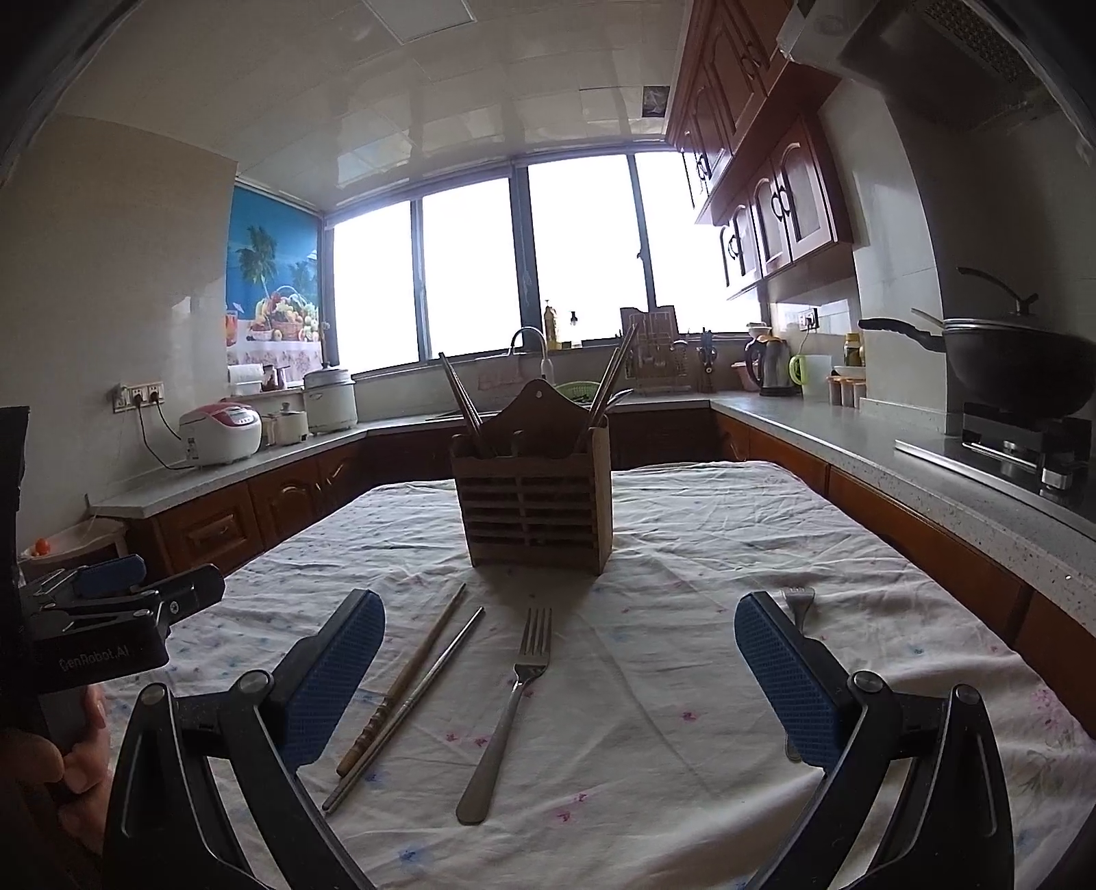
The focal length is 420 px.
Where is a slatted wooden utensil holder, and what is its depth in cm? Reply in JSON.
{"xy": [531, 508], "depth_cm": 40.5}
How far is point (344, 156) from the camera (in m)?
1.599
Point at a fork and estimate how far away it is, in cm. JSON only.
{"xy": [534, 650], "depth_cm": 28.4}
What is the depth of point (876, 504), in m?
0.446
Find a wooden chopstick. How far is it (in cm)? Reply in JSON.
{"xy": [420, 653], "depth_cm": 28.2}
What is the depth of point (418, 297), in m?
2.302
